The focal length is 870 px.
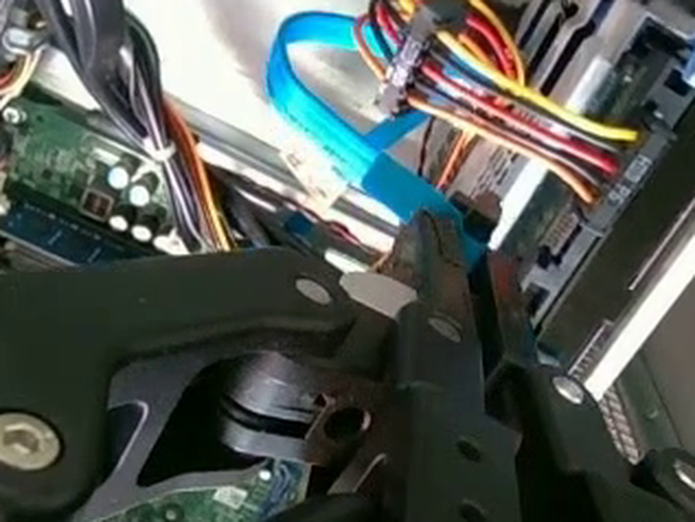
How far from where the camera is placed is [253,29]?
328 millimetres

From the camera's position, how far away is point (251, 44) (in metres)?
0.330

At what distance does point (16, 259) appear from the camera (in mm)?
345

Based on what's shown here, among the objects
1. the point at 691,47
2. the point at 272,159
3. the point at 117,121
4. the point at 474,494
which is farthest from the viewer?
the point at 272,159

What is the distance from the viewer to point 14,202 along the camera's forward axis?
331mm

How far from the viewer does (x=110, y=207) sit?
1.093 feet

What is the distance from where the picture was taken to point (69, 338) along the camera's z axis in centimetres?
8.7

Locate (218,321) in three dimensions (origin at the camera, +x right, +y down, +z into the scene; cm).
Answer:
(-1.5, 0.7, 10.1)

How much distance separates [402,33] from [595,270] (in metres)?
0.065

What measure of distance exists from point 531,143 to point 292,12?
17.6 cm

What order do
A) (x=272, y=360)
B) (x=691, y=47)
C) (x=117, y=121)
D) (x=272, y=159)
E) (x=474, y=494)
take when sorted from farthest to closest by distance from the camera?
1. (x=272, y=159)
2. (x=117, y=121)
3. (x=691, y=47)
4. (x=272, y=360)
5. (x=474, y=494)

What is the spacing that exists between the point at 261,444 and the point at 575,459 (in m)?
0.041

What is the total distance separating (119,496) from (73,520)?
26mm

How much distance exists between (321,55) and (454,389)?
23.9cm

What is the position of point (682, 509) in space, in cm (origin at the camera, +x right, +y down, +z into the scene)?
(4.5, 3.3, 11.1)

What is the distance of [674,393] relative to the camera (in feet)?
0.929

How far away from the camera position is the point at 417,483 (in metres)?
0.084

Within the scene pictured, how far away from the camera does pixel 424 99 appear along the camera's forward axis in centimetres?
17.9

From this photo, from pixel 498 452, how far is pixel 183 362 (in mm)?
37

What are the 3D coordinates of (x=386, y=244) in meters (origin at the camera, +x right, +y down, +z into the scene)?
(0.013, -0.005, 0.290)

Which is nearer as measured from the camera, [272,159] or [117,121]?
[117,121]

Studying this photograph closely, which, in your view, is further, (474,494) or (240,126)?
(240,126)
